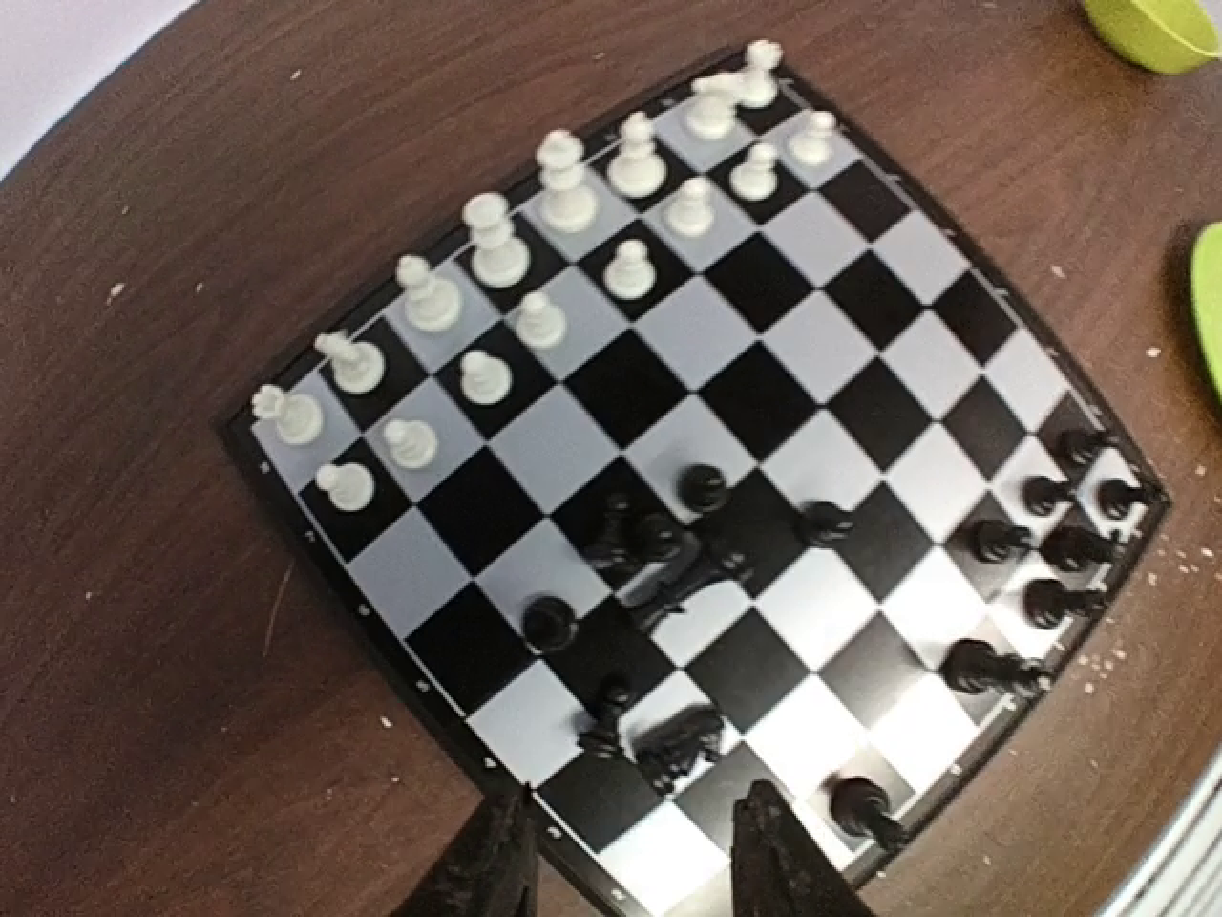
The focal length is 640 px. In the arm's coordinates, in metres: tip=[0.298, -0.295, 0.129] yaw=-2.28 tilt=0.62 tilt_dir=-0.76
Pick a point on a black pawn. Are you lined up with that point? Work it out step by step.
Black pawn: at (860, 801)
Spot straight below the gripper: (624, 710)
Offset right in the image ≈ 0.077 m
Offset up in the image ≈ -0.035 m
Image right, in the arm's axes = (cos(yaw), sin(yaw)) = (cos(-2.28), sin(-2.28)) = (-0.651, -0.759)
Image up, in the arm's axes = (-sin(yaw), cos(yaw)) = (0.759, -0.651)
Move = offset right * image right + offset up * image up = 0.077 * (-0.651, -0.759) + (-0.035) * (0.759, -0.651) = (-0.077, -0.036) m
New position = tip + move = (0.298, -0.295) + (-0.077, -0.036) = (0.221, -0.331) m
Length of the move = sqrt((-0.077)^2 + (-0.036)^2) = 0.085 m
Lined up (within 0.02 m)? 0.085 >= 0.02, so no
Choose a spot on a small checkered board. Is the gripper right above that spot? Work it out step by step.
Small checkered board: at (825, 348)
Spot straight below the gripper: (624, 710)
Offset right in the image ≈ 0.070 m
Offset up in the image ≈ 0.121 m
Image right, in the arm's axes = (cos(yaw), sin(yaw)) = (cos(-2.28), sin(-2.28)) = (-0.651, -0.759)
Image up, in the arm's axes = (-sin(yaw), cos(yaw)) = (0.759, -0.651)
Move = offset right * image right + offset up * image up = 0.070 * (-0.651, -0.759) + 0.121 * (0.759, -0.651) = (0.046, -0.132) m
New position = tip + move = (0.298, -0.295) + (0.046, -0.132) = (0.344, -0.427) m
Length of the move = sqrt(0.046^2 + (-0.132)^2) = 0.140 m
Lined up (within 0.02 m)? 0.140 >= 0.02, so no
